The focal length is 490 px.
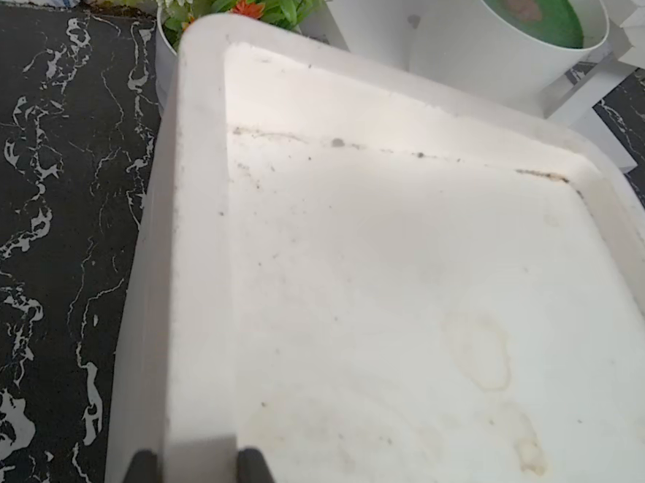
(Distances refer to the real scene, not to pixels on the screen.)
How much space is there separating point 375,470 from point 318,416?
1.9 centimetres

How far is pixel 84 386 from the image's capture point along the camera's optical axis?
0.32 meters

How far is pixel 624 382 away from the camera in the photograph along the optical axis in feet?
0.65

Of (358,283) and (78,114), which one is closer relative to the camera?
(358,283)

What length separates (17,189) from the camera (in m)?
0.36

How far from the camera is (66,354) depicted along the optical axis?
1.072ft

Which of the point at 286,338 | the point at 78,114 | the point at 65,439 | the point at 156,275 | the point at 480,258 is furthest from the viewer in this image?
the point at 78,114

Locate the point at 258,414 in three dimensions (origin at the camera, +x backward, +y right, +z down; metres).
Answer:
(-0.130, -0.018, 0.041)

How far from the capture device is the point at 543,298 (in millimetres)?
199

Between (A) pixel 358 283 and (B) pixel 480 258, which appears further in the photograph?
(B) pixel 480 258

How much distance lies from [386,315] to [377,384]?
2.1 cm

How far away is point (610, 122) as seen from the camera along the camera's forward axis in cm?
74.2

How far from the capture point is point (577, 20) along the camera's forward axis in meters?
0.39

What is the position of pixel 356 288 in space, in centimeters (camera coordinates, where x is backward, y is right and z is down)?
(-16.0, 0.8, 1.3)

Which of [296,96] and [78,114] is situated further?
[78,114]

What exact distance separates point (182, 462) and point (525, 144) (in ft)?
0.62

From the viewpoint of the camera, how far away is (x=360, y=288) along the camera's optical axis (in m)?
0.16

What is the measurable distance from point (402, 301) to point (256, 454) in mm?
85

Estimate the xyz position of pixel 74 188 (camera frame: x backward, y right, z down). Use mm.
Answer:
(-383, -212, -42)

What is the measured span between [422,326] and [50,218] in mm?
320

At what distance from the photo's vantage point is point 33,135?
0.39 meters

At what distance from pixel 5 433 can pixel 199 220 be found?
0.28 m

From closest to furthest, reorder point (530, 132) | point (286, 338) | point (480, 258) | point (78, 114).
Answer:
point (286, 338), point (480, 258), point (530, 132), point (78, 114)
